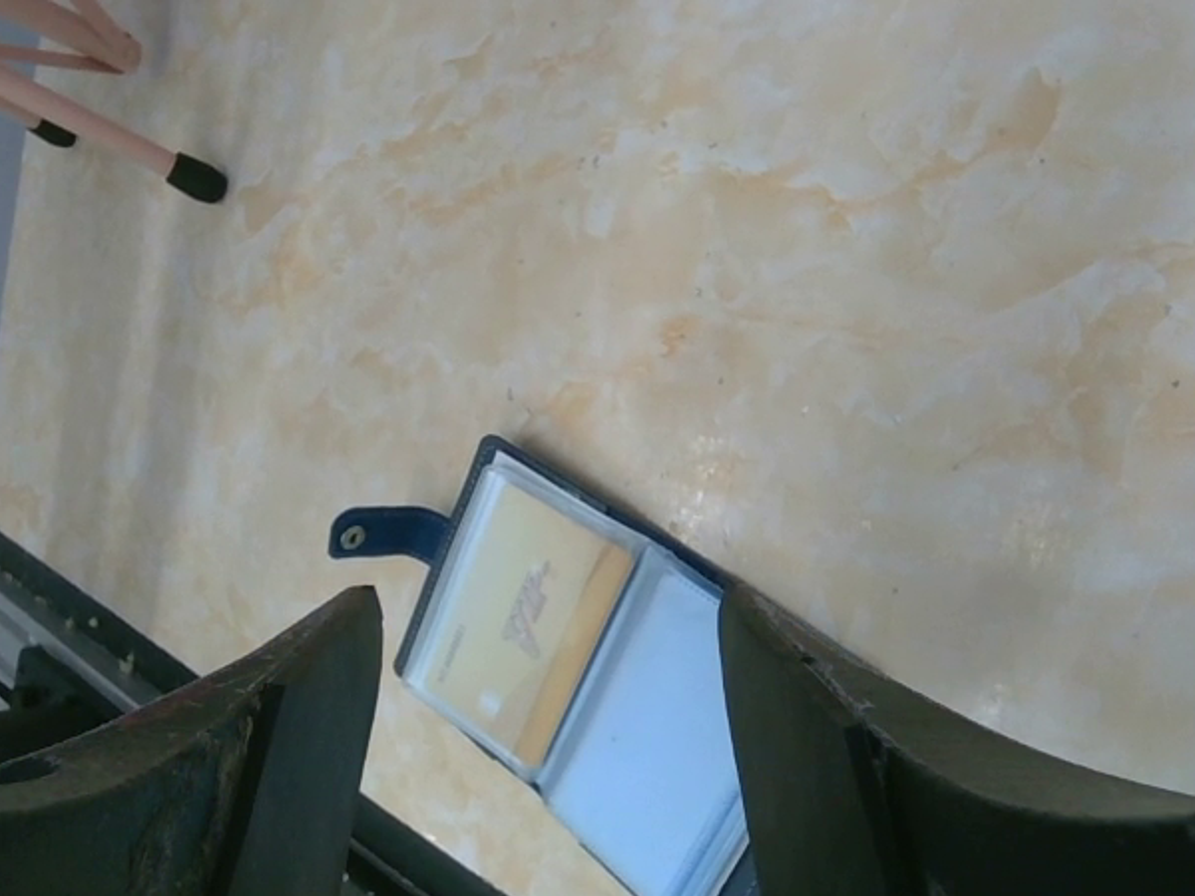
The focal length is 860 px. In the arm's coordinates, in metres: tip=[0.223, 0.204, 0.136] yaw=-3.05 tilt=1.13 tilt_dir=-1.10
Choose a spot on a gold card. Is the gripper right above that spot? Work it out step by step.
Gold card: at (524, 598)
Spot straight below the gripper: (820, 600)
Error right in the picture ≈ -0.099 m
Error up in the picture ≈ 0.000 m
Picture right, in the arm's axes = (cos(yaw), sin(yaw)) = (cos(-3.05), sin(-3.05)) = (-0.996, -0.091)
Picture up, in the arm's axes = (-sin(yaw), cos(yaw)) = (0.091, -0.996)
Move = error right · picture right + error up · picture up = -0.099 · (-0.996, -0.091) + 0.000 · (0.091, -0.996) = (0.099, 0.009) m
Goal = tip + move = (0.223, 0.204) + (0.099, 0.009) = (0.322, 0.213) m
Length of the move = √(0.099² + 0.009²) = 0.099 m
Lined up (within 0.02 m)? 0.099 ≥ 0.02, so no
